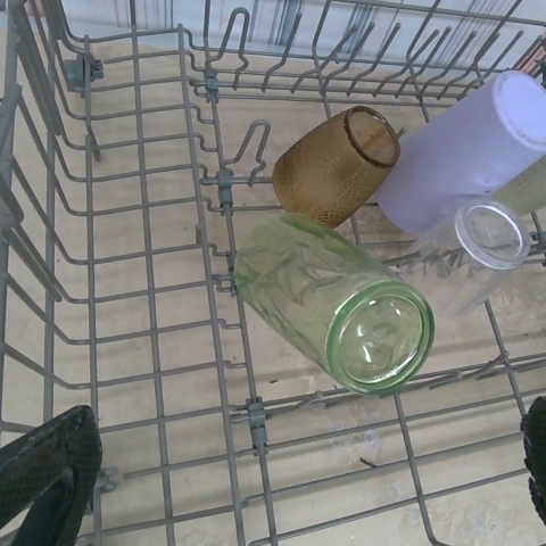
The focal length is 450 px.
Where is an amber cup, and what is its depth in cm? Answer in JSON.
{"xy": [340, 162], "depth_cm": 30.2}
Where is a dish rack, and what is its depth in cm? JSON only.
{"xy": [116, 213], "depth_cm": 37.1}
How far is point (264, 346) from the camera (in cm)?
35.9
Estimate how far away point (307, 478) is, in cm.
33.1
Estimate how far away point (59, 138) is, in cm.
38.4
